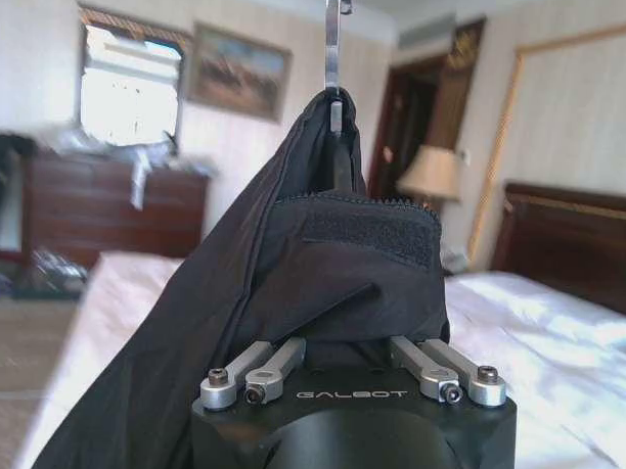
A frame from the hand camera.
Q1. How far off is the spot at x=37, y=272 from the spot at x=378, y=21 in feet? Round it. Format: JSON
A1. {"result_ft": 11}

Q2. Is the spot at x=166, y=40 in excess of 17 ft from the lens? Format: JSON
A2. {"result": false}

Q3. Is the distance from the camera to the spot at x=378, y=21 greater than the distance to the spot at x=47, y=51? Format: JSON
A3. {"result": true}

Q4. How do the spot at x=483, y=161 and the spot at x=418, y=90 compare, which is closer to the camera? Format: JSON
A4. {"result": "spot at x=483, y=161"}

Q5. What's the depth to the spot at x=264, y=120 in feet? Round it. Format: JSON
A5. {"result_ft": 12}

